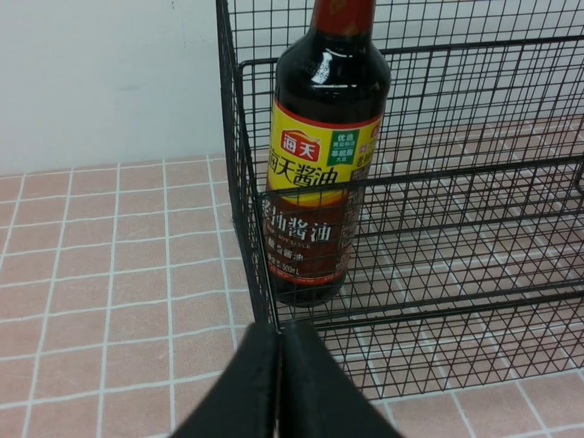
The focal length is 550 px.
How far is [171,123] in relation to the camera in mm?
582

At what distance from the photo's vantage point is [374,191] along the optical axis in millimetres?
564

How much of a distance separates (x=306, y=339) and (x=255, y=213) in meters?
0.20

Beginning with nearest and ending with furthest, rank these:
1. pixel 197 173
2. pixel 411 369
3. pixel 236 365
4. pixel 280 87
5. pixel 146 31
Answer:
pixel 236 365 → pixel 280 87 → pixel 411 369 → pixel 146 31 → pixel 197 173

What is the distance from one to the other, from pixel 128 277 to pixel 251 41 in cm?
25.8

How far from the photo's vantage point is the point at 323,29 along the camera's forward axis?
10.86 inches

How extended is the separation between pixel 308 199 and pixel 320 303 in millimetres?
94

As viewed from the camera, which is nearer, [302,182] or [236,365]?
[236,365]

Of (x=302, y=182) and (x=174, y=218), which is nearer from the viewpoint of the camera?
(x=302, y=182)

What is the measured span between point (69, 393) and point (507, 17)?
55.4cm

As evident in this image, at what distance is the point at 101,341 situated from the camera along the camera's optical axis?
0.41 m

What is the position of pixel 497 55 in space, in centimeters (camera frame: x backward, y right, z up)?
(-62.0, 22.6, 18.0)

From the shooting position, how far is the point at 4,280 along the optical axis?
0.46m

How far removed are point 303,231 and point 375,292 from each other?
13.3cm

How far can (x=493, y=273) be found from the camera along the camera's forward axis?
1.571ft

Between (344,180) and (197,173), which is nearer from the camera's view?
(344,180)

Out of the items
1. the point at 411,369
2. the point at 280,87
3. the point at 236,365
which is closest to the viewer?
the point at 236,365

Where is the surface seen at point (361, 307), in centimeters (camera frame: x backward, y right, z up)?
(-44.0, 5.6, -7.1)

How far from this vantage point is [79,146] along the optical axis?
1.893 ft

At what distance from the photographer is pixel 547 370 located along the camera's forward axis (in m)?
0.41

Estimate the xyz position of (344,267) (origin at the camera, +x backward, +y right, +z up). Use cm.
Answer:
(-37.4, 3.5, -3.3)

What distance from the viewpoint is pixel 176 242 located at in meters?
0.50

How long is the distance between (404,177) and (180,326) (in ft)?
0.70
